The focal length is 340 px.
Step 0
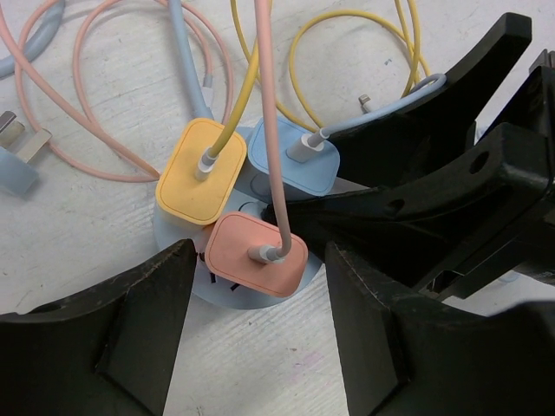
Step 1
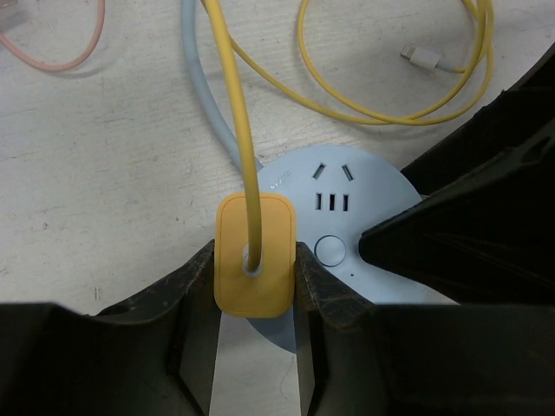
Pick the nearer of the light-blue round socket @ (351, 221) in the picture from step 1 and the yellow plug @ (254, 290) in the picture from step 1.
The yellow plug is closer.
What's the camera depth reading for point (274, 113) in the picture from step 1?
Estimated at 187 mm.
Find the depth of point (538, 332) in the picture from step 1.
Around 32 mm.
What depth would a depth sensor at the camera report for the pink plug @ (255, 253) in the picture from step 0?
Roughly 135 mm from the viewpoint.
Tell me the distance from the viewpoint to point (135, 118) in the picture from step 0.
Point (135, 118) in the picture from step 0 sits about 200 mm away.
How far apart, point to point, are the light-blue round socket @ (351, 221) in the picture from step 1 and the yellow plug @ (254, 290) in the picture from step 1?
About 64 mm.
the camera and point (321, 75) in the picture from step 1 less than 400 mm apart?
Yes.
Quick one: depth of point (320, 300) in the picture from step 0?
That's 225 mm.
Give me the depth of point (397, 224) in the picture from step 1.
Around 129 mm.
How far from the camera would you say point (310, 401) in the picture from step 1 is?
It's 79 mm away.
